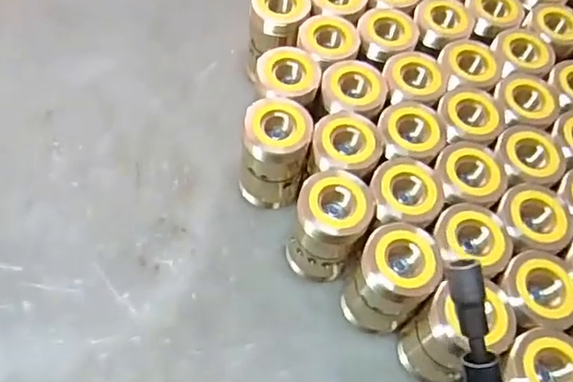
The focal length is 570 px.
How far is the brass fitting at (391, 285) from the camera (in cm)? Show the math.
Edges: (420, 228), (368, 331)
True size ≈ 6.5 cm
Size in pixels = sqrt((420 - 368)^2 + (331 - 228)^2) = 115 px
Distance from the camera = focal length * true size / size in pixels = 570 * 6.5 / 115 = 32.2 cm
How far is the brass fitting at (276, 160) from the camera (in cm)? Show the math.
Edges: (281, 97), (267, 208)
True size ≈ 7.0 cm
Size in pixels = sqrt((281 - 267)^2 + (208 - 97)^2) = 112 px
Distance from the camera = focal length * true size / size in pixels = 570 * 7.0 / 112 = 35.6 cm
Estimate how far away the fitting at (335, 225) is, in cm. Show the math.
Edges: (347, 172), (311, 279)
True size ≈ 6.7 cm
Size in pixels = sqrt((347 - 311)^2 + (279 - 172)^2) = 113 px
Distance from the camera = focal length * true size / size in pixels = 570 * 6.7 / 113 = 33.8 cm
